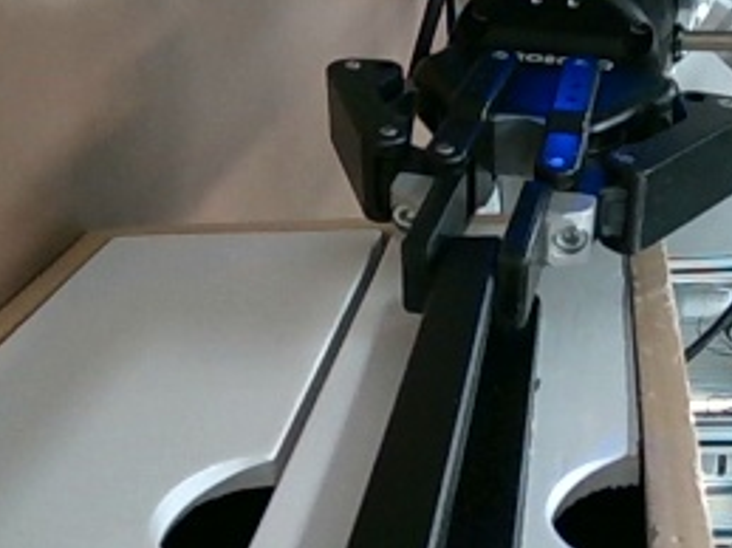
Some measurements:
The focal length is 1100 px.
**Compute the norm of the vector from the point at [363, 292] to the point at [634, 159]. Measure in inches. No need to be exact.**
4 inches

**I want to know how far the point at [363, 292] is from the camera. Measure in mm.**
340 millimetres

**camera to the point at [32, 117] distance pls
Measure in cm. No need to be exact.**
37 centimetres

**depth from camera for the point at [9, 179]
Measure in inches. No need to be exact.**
14 inches

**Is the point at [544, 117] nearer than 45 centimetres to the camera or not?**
yep

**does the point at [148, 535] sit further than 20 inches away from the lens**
nope

